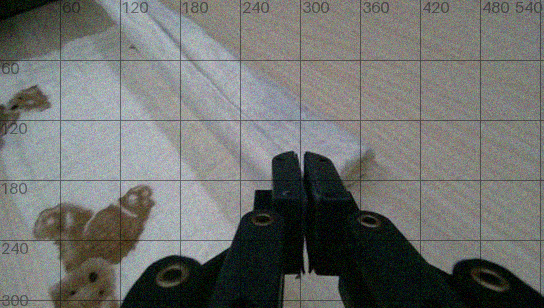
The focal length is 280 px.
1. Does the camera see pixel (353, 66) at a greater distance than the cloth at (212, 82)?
yes
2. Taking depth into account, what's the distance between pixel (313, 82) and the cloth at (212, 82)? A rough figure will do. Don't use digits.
three inches
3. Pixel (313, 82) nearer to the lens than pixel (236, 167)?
no
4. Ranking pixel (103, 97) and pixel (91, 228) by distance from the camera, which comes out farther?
pixel (103, 97)
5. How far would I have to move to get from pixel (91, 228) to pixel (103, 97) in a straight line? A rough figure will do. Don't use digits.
five inches
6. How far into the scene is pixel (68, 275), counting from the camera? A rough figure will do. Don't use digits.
six inches
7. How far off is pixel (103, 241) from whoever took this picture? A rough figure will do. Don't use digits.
six inches
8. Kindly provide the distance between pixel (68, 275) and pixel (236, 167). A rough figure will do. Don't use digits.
four inches
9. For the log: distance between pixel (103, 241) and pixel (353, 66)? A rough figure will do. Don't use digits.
nine inches
